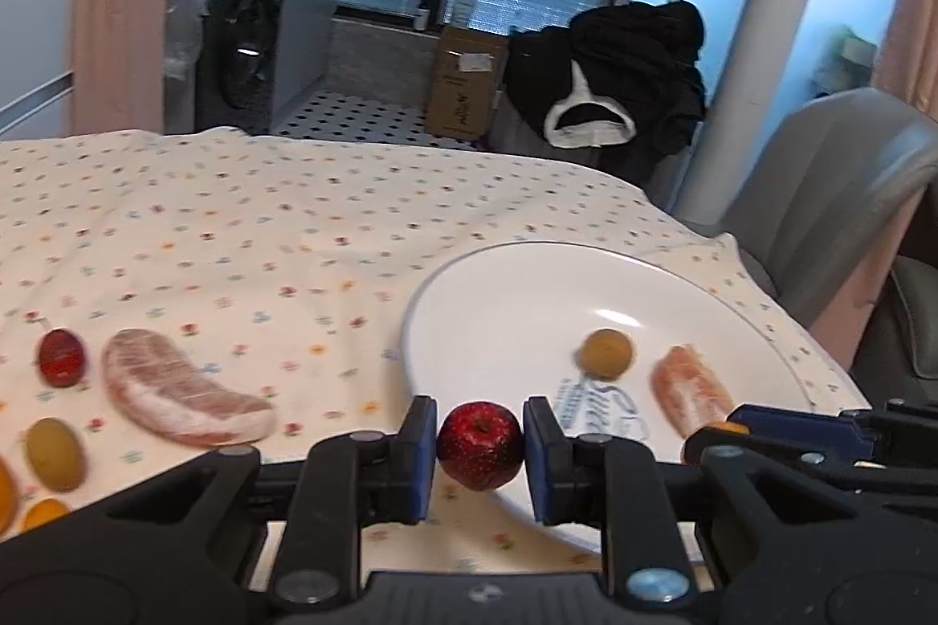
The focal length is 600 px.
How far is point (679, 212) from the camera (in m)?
1.34
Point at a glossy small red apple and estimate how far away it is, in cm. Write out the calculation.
Position in the image: (479, 444)
Edges: (480, 401), (480, 491)
Span in pixels = 491 - 401 = 90 px
Real span ≈ 2.1 cm
Depth = focal length * real span / span in pixels = 600 * 2.1 / 90 = 14.0 cm
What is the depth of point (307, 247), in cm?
35.0
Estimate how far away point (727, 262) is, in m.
0.44
